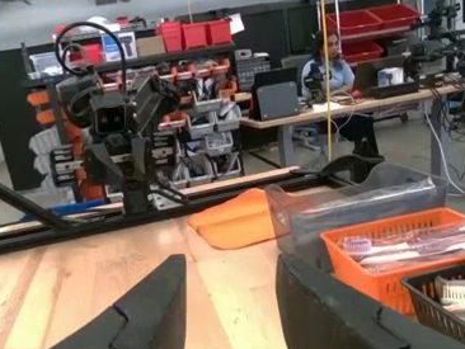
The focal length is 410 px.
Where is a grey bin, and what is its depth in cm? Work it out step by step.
Location: (299, 225)
Endpoints: (275, 233), (446, 199)
Size in the image = √((446 − 275)² + (233 − 199)²) = 174 px
Physical size ≈ 20.2 cm
Distance from the camera = focal length × physical size / size in the image = 410 × 20.2 / 174 = 47.6 cm
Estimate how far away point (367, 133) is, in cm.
323.5
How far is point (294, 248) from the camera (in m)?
0.502
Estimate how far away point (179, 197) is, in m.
0.808
